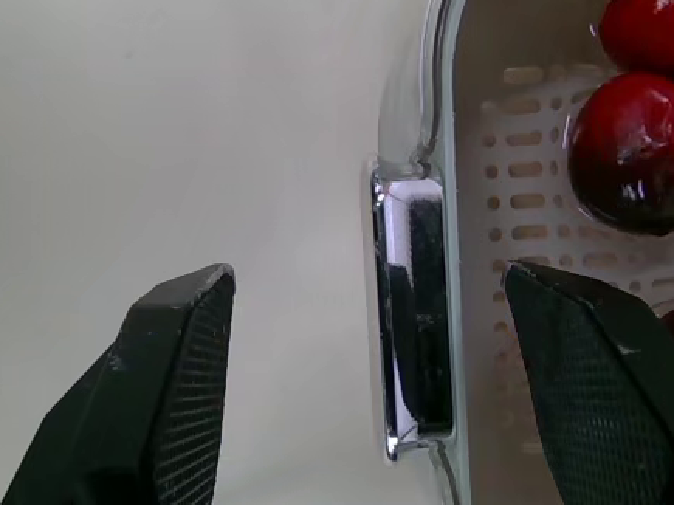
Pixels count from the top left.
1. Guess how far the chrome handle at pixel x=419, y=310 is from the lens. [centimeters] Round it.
~10 cm.
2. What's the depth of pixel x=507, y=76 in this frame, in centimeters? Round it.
~15 cm.
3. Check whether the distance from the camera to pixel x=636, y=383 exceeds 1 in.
Yes.
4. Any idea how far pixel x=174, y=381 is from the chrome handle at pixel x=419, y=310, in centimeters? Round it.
~4 cm.
